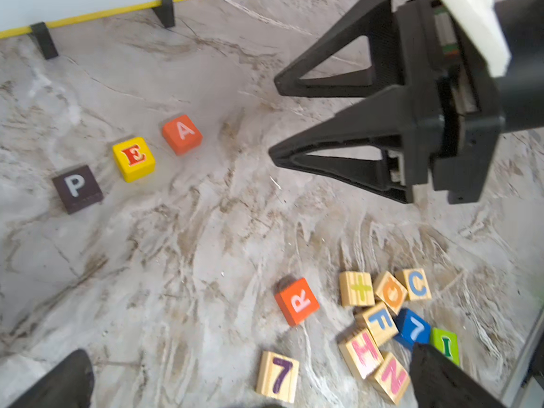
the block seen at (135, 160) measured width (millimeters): 30
